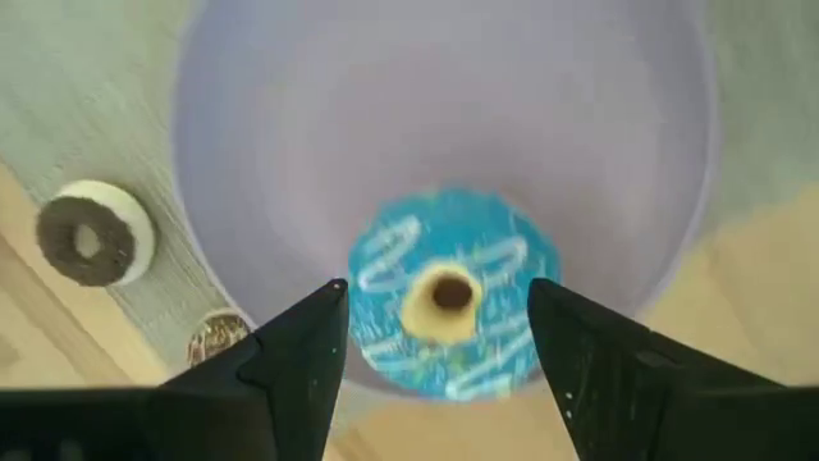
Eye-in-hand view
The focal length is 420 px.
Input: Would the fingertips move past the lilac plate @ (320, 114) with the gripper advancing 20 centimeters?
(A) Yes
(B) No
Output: A
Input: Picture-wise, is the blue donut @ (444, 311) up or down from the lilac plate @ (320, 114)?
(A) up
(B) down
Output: B
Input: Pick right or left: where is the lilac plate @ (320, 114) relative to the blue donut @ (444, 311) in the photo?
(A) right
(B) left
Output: B
